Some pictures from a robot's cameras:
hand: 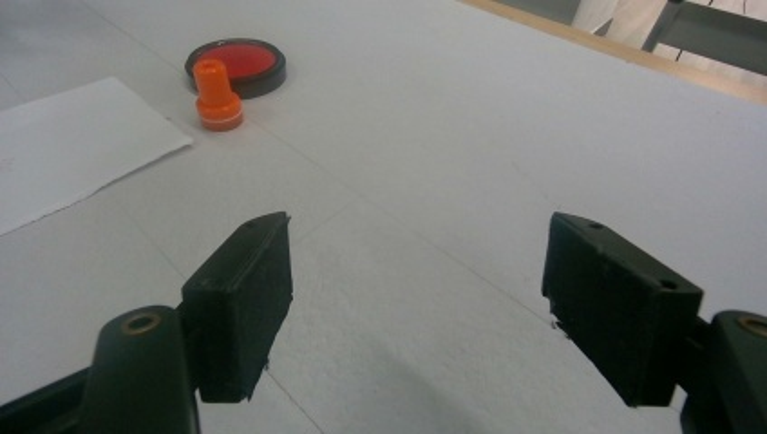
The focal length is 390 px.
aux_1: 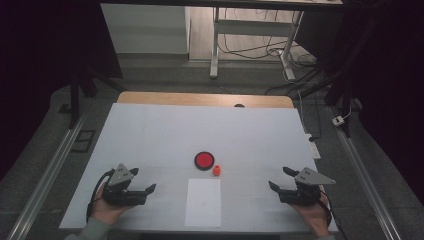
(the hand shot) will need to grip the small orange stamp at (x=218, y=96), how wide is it About 0.8 inches across.
